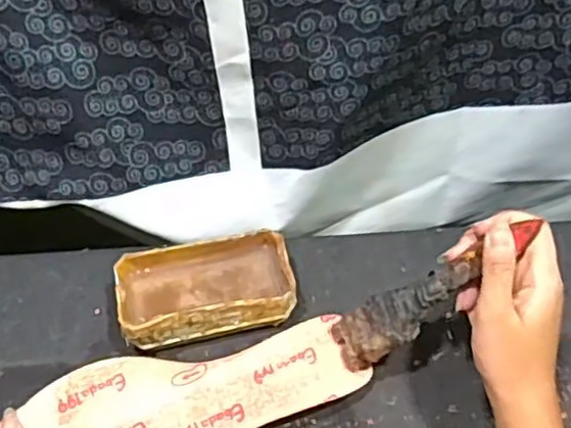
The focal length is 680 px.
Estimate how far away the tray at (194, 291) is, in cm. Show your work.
Endpoints: (116, 307), (294, 276)
Actual size ≈ 13.6 cm
Apparent size = √((294 − 116)² + (307 − 276)²) = 181 px
Depth = focal length × actual size / apparent size = 680 × 13.6 / 181 = 51.1 cm
